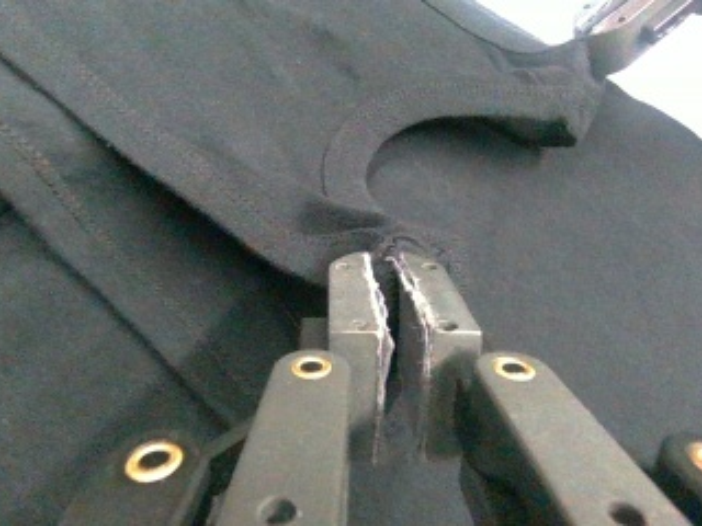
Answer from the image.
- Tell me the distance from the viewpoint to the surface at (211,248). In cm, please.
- 14.1 cm
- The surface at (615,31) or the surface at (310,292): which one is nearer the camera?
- the surface at (310,292)
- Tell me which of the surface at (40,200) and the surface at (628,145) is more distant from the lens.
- the surface at (628,145)
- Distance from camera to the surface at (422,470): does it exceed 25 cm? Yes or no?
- no
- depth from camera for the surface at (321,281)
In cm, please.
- 12.6 cm
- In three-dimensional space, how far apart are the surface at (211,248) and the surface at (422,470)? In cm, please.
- 8.6 cm
